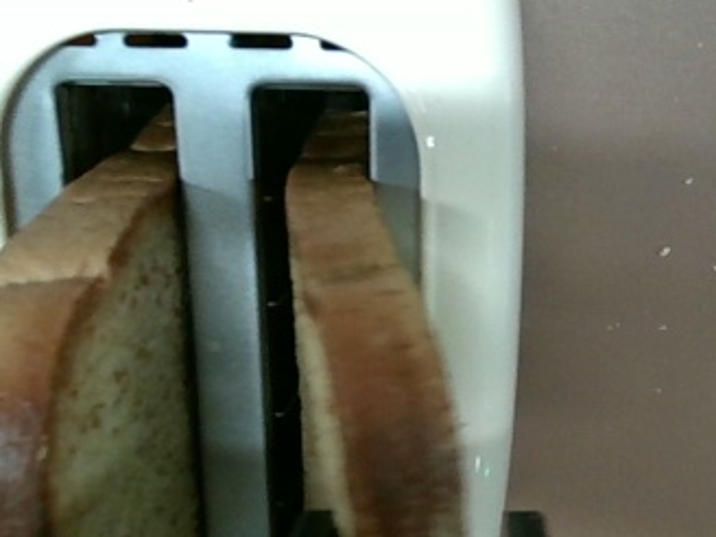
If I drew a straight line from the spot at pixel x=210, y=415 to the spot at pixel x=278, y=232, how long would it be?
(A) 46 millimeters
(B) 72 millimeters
A
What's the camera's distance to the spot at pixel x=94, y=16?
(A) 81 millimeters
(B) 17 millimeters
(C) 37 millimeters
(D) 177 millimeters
D
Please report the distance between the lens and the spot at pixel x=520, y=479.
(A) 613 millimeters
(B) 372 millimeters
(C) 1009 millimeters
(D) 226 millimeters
B
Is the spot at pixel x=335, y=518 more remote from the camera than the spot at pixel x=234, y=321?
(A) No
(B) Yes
A
